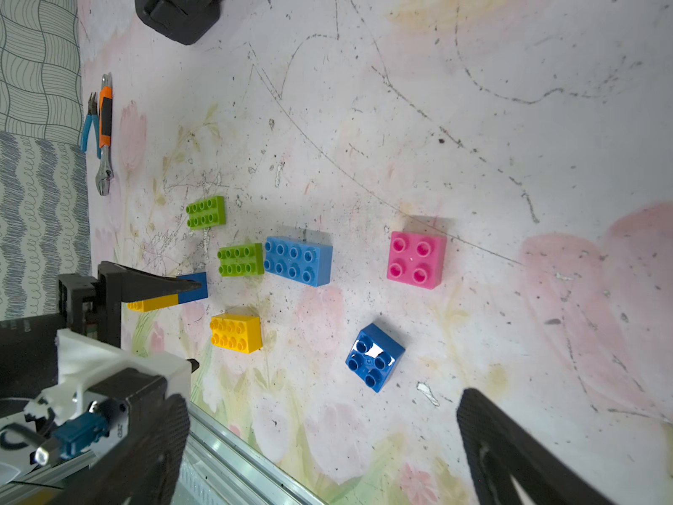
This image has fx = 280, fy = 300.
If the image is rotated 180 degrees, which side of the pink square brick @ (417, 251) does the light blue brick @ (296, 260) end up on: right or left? Right
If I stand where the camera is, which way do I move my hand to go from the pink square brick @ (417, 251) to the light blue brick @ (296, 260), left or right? Left
